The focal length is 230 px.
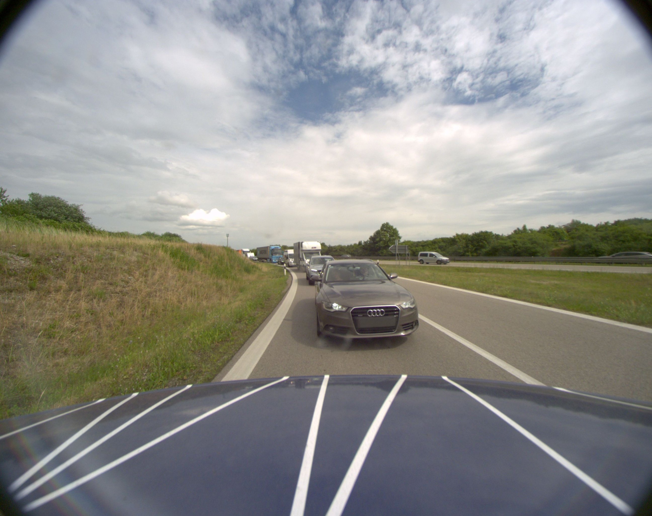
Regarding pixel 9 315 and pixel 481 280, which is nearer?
pixel 9 315

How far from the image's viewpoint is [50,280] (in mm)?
5993

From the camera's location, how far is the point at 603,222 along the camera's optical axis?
43213 mm

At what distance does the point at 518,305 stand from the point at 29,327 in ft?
39.9

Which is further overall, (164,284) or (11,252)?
(164,284)

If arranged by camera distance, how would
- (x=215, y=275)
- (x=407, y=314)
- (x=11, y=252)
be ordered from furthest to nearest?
(x=215, y=275) → (x=11, y=252) → (x=407, y=314)

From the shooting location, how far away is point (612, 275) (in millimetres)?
16071

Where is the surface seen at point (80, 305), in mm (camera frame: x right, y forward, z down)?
(-6248, 5787, 1144)

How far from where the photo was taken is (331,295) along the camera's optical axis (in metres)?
4.45

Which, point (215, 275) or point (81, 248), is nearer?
point (81, 248)

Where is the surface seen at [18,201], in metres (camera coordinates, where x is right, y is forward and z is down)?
(-52.34, 38.77, -10.02)

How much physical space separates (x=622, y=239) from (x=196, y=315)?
59889 mm

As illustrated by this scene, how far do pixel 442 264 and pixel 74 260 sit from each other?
34567 millimetres

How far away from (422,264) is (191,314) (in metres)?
30.1

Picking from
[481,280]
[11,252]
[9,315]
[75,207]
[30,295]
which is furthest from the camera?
[75,207]

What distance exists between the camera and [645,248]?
34.3m

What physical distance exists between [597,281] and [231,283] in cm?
2326

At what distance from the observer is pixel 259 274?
20.8 meters

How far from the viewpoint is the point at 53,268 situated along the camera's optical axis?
6.43 metres

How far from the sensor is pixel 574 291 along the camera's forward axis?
11.6 m

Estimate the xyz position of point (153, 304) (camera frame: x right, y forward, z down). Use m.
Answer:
(-5.80, 7.61, 1.47)

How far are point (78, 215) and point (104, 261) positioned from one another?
63381mm

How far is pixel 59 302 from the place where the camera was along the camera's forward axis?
5.54 metres
